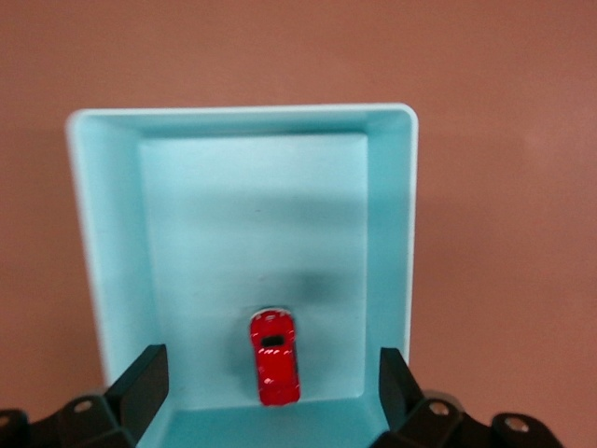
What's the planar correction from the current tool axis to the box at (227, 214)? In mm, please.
Left 60 millimeters and up 48 millimeters

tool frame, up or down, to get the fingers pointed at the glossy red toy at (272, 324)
Down

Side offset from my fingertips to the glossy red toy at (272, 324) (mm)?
Left 15 millimeters

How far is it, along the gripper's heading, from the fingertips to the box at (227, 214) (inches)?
8.0 inches

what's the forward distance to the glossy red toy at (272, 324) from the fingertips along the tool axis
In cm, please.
18.8 centimeters

